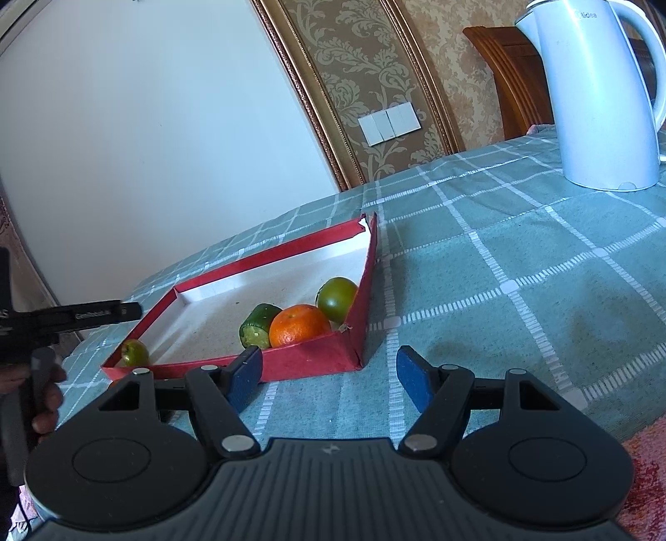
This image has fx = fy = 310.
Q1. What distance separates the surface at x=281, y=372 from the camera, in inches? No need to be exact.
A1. 8 in

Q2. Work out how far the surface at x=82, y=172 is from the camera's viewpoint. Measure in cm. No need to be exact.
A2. 79 cm

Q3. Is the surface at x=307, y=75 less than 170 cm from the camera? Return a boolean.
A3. true

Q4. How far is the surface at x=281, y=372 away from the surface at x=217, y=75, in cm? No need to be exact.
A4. 93 cm

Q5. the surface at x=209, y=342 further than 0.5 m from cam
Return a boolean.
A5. false

